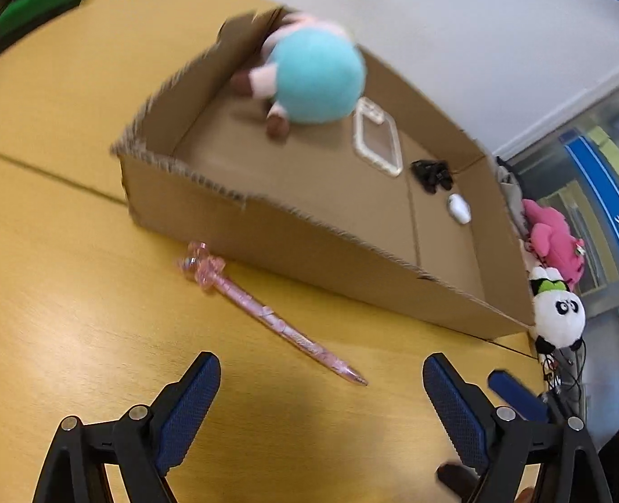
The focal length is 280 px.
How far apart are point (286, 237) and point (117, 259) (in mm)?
113

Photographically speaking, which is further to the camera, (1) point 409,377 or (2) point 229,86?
(2) point 229,86

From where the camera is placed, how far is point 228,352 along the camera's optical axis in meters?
0.16

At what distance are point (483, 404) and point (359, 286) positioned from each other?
0.13m

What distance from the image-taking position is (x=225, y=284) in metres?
0.17

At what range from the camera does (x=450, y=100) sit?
2.517 feet

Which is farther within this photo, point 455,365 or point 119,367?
point 455,365

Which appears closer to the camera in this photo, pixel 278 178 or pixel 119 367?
pixel 119 367

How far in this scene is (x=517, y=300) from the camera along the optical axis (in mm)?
309

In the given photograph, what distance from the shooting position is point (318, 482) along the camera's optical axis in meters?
0.14

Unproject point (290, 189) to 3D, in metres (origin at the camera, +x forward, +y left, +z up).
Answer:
(0.241, 0.017, 0.055)

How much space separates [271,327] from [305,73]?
211mm

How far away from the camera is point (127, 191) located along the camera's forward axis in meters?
0.12

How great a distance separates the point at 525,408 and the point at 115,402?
234mm

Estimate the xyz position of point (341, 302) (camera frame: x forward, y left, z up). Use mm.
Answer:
(224, -27, -41)

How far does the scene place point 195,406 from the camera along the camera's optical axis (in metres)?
0.08

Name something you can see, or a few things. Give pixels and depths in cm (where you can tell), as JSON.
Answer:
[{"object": "clear phone case", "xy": [378, 138]}, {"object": "white earbud case", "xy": [459, 208], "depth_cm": 39.6}, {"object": "yellow wooden worktop", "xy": [56, 282]}, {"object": "shallow cardboard box", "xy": [308, 246], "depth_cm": 14.7}, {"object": "teal plush toy", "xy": [317, 79], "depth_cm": 21.1}, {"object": "pink pen", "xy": [272, 318], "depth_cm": 17.8}]

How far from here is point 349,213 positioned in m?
0.27
